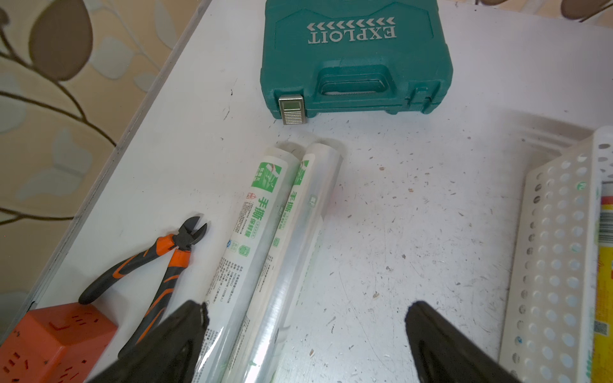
Query: how far should the hand go to the side and up or down to be in front of the orange socket block at (52, 350)
Result: 23.6 centimetres left / 12.6 centimetres down
Query: how far to the green tool case at (352, 55) from the fingertips
Result: 28.8 centimetres
Query: Project the fingertip-to-orange socket block at (52, 350) vector onto the approach axis: how long is it?
Result: 5.2 centimetres
